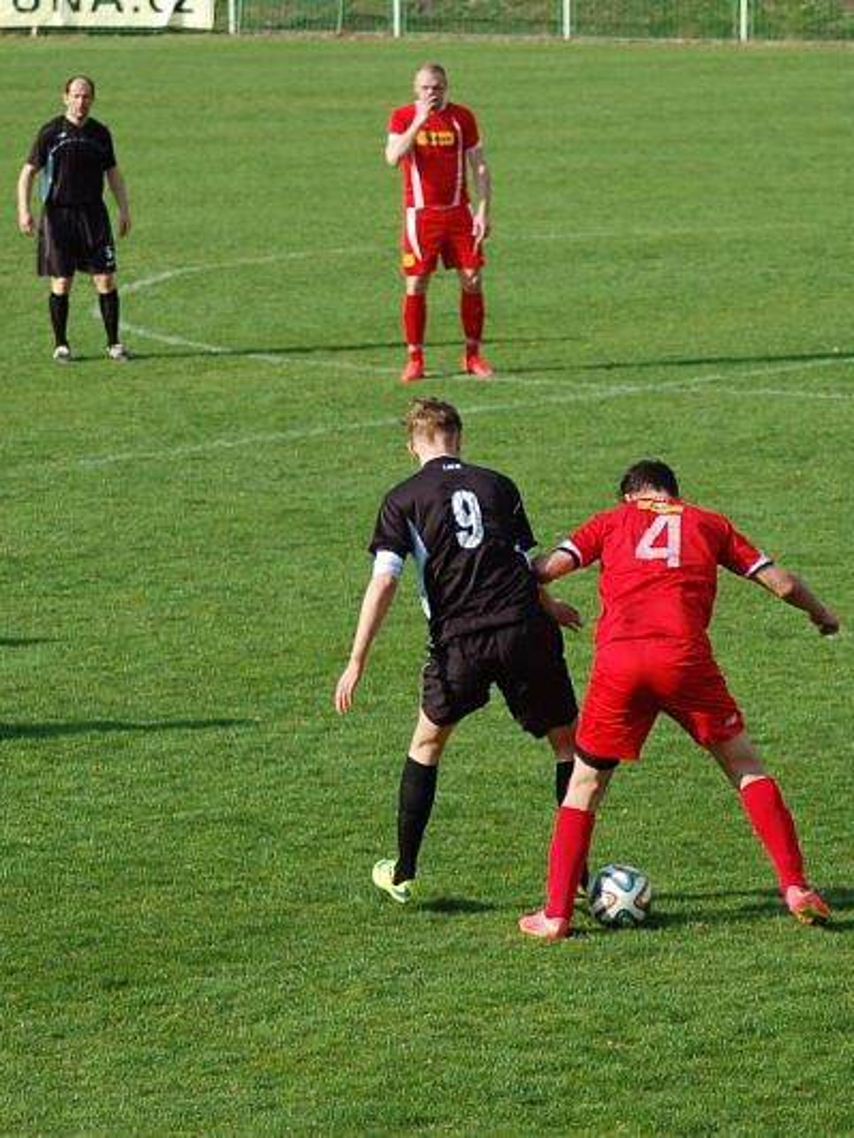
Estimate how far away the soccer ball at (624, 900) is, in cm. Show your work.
Edges: (621, 864), (621, 927)
Physical span ~ 24.0 cm
Span in pixels = 927 - 864 = 63 px
Focal length ~ 5200 px
Distance = focal length * physical span / span in pixels = 5200 * 24.0 / 63 = 1981.0 cm
